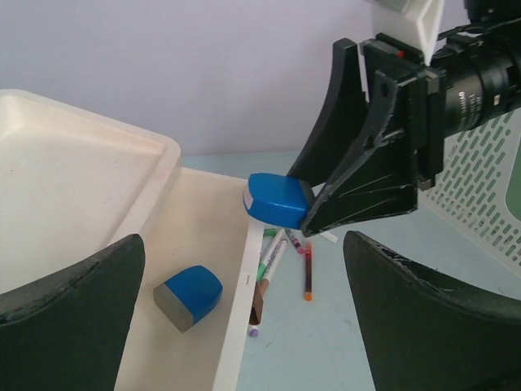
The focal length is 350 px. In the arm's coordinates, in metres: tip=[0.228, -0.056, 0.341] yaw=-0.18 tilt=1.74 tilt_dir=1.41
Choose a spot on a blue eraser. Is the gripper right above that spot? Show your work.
Blue eraser: pixel (186, 296)
Going straight down, the gripper lands at: (227, 359)
Gap right in the picture ~ -0.036 m
Gap up in the picture ~ 0.071 m
Picture right, in the arm's axes = (cos(yaw), sin(yaw)) = (cos(-0.18), sin(-0.18)) = (0.984, -0.179)
Picture up, in the arm's axes = (-sin(yaw), cos(yaw)) = (0.179, 0.984)
Move = gap right * picture right + gap up * picture up = -0.036 * (0.984, -0.179) + 0.071 * (0.179, 0.984) = (-0.023, 0.076) m
Goal = tip + move = (0.228, -0.056) + (-0.023, 0.076) = (0.205, 0.020) m
Distance to move = sqrt((-0.023)**2 + 0.076**2) = 0.079 m
Lined up (within 0.02 m)? 0.079 >= 0.02, so no
